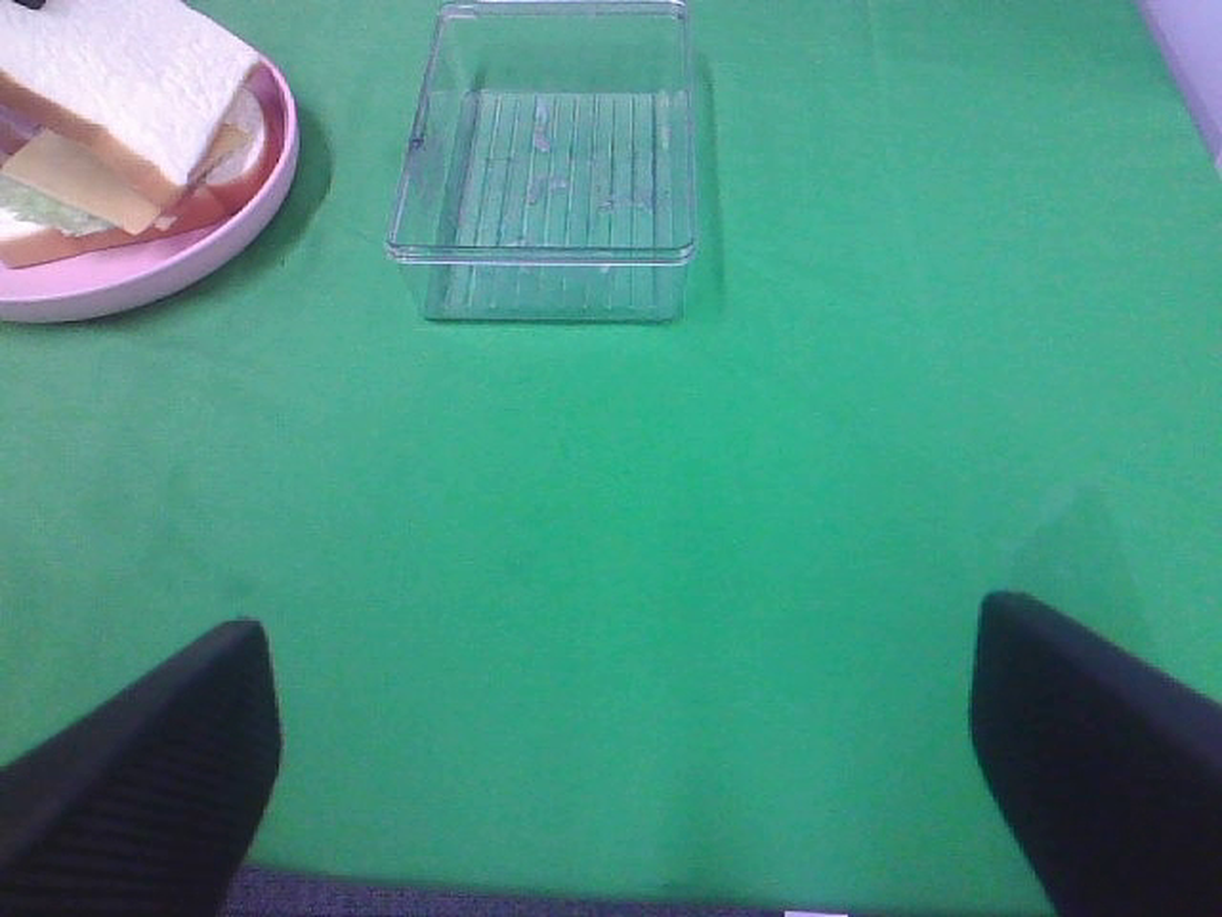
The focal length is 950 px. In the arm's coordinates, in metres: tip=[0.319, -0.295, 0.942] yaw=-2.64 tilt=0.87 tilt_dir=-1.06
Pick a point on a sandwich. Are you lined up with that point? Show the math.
Sandwich: pixel (134, 119)
Spot straight below the gripper: (607, 844)
Offset right in the image ≈ -0.213 m
Offset up in the image ≈ 0.304 m
Image right, in the arm's axes = (cos(yaw), sin(yaw)) = (cos(-2.64), sin(-2.64)) = (-0.877, -0.481)
Image up, in the arm's axes = (-sin(yaw), cos(yaw)) = (0.481, -0.877)
Move = offset right · image right + offset up · image up = -0.213 · (-0.877, -0.481) + 0.304 · (0.481, -0.877) = (0.333, -0.164) m
New position = tip + move = (0.319, -0.295) + (0.333, -0.164) = (0.652, -0.459) m
Length of the move = √(0.333² + (-0.164)²) = 0.371 m
Lined up (within 0.02 m)? 0.371 ≥ 0.02, so no
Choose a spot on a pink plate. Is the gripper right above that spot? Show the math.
Pink plate: pixel (107, 281)
Spot straight below the gripper: (607, 844)
Offset right in the image ≈ -0.218 m
Offset up in the image ≈ 0.230 m
Image right, in the arm's axes = (cos(yaw), sin(yaw)) = (cos(-2.64), sin(-2.64)) = (-0.877, -0.481)
Image up, in the arm's axes = (-sin(yaw), cos(yaw)) = (0.481, -0.877)
Move = offset right · image right + offset up · image up = -0.218 · (-0.877, -0.481) + 0.230 · (0.481, -0.877) = (0.302, -0.097) m
New position = tip + move = (0.319, -0.295) + (0.302, -0.097) = (0.621, -0.392) m
Length of the move = √(0.302² + (-0.097)²) = 0.317 m
Lined up (within 0.02 m)? 0.317 ≥ 0.02, so no
